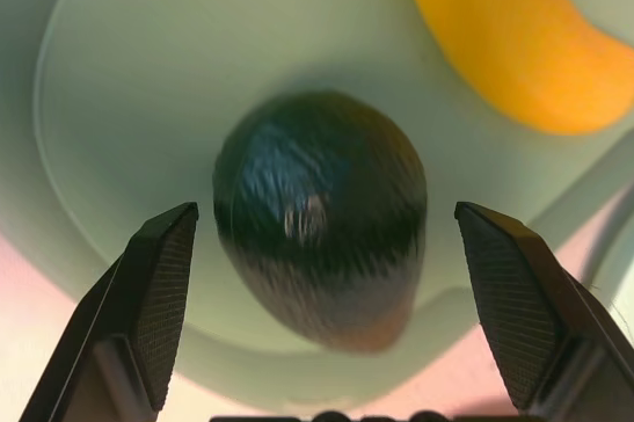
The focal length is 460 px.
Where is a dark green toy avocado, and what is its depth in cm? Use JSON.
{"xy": [320, 186], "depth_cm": 10.3}
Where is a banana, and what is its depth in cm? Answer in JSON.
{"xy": [502, 20], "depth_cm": 13.3}
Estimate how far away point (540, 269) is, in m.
0.09
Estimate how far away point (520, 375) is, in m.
0.09
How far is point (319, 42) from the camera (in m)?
0.15
